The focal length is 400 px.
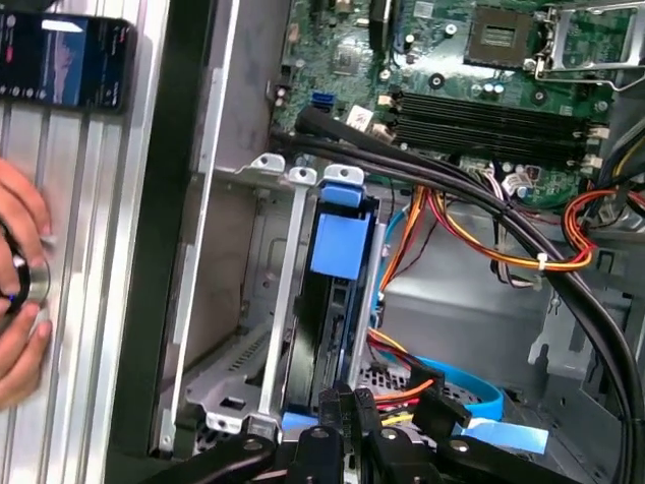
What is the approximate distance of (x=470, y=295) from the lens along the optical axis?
32.5 cm

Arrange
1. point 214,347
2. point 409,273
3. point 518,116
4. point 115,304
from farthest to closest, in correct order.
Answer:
point 115,304 > point 409,273 > point 518,116 > point 214,347

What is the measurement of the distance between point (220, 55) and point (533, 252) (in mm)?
198

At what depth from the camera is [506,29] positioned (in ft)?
0.966

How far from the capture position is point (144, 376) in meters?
0.174

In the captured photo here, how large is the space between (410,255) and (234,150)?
162mm

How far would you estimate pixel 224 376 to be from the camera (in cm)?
22.2

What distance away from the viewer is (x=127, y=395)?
0.575 ft

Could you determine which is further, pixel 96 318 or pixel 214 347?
pixel 96 318

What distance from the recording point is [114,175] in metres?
0.358

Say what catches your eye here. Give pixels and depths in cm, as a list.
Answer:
- disk (340, 245): 17.7 cm
- phone (63, 59): 34.6 cm

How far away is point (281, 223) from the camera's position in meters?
0.338

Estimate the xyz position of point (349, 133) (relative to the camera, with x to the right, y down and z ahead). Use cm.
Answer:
(1.6, -6.5, 24.4)

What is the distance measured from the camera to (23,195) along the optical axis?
343 mm

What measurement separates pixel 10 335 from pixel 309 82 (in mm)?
328

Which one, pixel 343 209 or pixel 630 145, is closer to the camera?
pixel 343 209

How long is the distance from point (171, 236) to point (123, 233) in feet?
0.729

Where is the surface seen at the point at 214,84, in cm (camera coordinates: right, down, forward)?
(-4.6, -6.7, 17.0)
